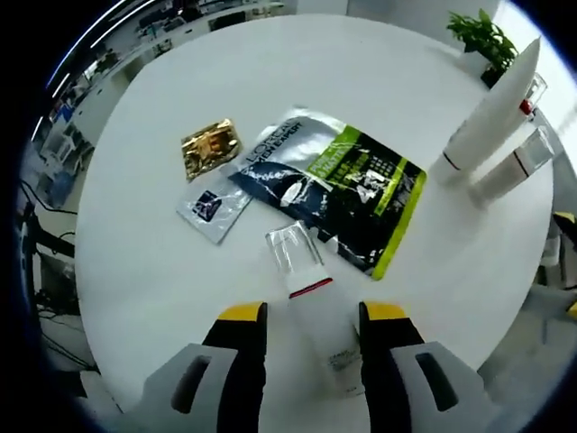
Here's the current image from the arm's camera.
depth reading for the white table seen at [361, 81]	8.5 inches
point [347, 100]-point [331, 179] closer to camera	Point [331, 179]
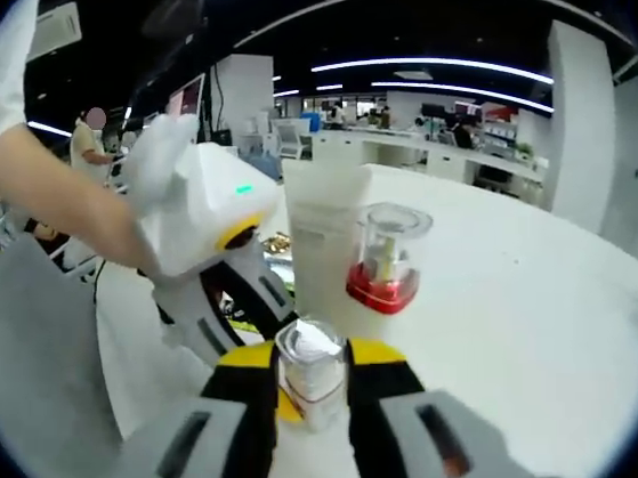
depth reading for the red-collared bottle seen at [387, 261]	4.7 inches
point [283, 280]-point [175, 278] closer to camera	Point [175, 278]
